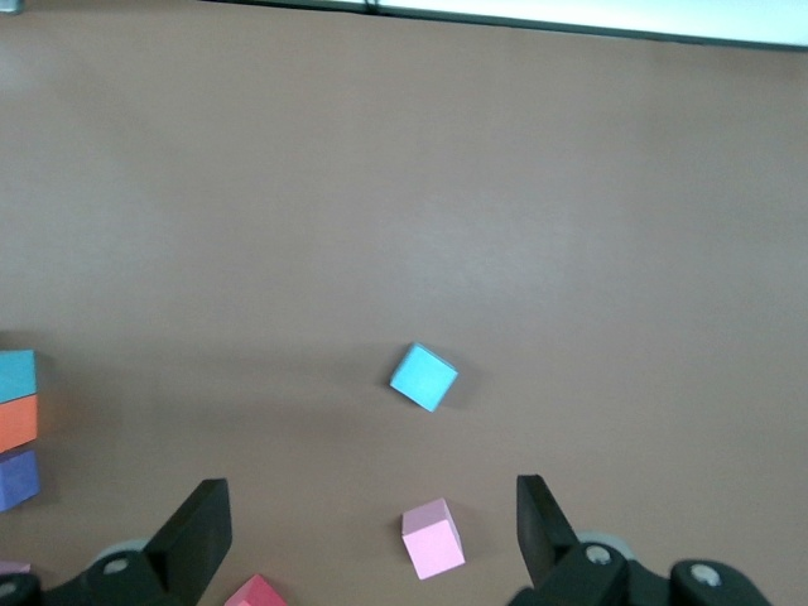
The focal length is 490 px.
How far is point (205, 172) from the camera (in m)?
0.645
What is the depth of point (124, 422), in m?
0.649
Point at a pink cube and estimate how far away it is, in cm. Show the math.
Location: (431, 535)
Opposite edges: (407, 549), (456, 529)
Size in the image = √((456 − 407)² + (549 − 529)²) = 53 px
Real size ≈ 6.5 cm
Depth = focal length × real size ÷ size in the image = 490 × 6.5 ÷ 53 = 60.1 cm
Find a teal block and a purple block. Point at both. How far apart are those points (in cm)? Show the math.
Teal block: pixel (18, 365), depth ≈ 61.6 cm
Purple block: pixel (20, 479), depth ≈ 61.5 cm
Difference in the image plane ≈ 14.4 cm
Depth difference = 61.6 − 61.5 = 0.1 cm
Straight-line distance = √(difference in the image plane² + depth difference²) = √(14.4² + 0.1²) = 14.4 cm
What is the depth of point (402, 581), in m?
0.659
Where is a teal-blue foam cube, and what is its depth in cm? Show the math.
Location: (424, 375)
Opposite edges: (401, 362), (446, 391)
Size in the image = √((446 − 401)² + (391 − 362)²) = 54 px
Real size ≈ 6.5 cm
Depth = focal length × real size ÷ size in the image = 490 × 6.5 ÷ 54 = 59.0 cm
